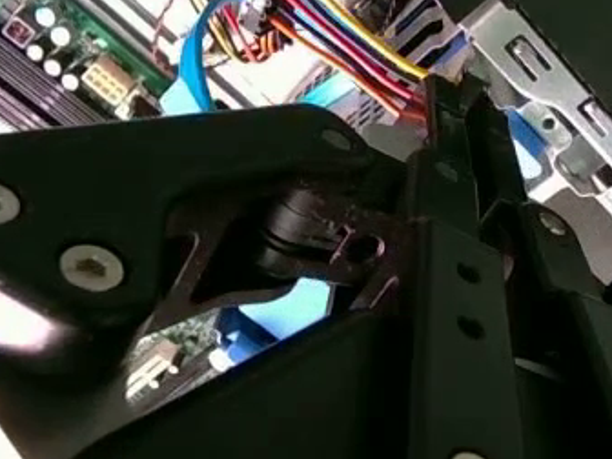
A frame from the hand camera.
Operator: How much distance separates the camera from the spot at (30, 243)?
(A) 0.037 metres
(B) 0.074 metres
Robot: (B)
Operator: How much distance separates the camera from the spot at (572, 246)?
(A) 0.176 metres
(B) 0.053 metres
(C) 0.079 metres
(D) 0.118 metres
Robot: (D)
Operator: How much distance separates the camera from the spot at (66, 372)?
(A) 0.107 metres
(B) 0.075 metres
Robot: (B)
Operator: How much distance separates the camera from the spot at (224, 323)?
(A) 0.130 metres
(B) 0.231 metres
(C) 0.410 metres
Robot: (B)
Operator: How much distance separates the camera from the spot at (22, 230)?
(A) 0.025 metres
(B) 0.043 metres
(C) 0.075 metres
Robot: (C)
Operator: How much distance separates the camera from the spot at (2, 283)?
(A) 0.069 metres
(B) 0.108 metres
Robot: (A)
